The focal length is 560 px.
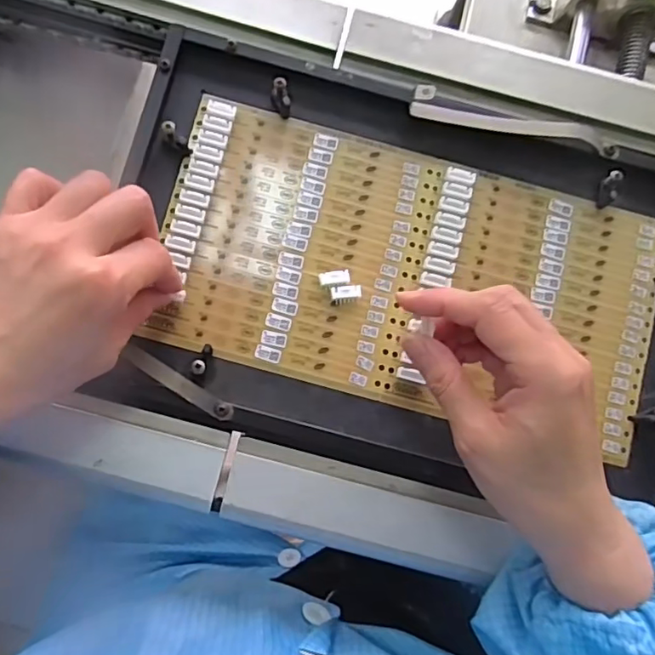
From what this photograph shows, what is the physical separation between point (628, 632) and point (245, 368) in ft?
0.736

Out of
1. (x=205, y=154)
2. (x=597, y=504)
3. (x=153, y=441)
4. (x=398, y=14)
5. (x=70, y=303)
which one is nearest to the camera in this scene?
(x=70, y=303)

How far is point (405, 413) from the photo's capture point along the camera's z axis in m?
0.342

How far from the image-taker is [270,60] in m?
0.363

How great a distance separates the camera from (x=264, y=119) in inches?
14.37

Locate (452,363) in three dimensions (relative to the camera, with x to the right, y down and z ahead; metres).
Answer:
(0.060, 0.018, 0.282)

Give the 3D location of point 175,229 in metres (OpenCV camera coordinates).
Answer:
(-0.092, -0.059, 0.336)

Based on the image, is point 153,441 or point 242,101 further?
point 242,101

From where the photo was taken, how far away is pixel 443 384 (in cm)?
28.1

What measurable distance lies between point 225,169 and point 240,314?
9.3 cm

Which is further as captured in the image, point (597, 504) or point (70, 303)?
point (597, 504)

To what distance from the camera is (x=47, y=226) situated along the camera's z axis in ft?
0.806

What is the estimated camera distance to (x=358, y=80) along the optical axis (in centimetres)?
36.5

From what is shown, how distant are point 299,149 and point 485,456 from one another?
21.8 cm

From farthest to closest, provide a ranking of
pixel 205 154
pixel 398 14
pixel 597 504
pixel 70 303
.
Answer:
pixel 398 14 > pixel 205 154 > pixel 597 504 > pixel 70 303

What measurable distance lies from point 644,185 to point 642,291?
7.0 centimetres

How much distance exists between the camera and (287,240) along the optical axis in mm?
351

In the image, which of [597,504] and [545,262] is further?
[545,262]

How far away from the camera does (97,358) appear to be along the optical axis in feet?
0.851

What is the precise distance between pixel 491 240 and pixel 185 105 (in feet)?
0.692

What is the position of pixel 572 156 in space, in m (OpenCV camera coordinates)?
(0.155, -0.108, 0.384)

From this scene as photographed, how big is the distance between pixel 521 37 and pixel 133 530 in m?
0.555

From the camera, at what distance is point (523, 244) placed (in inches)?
14.63
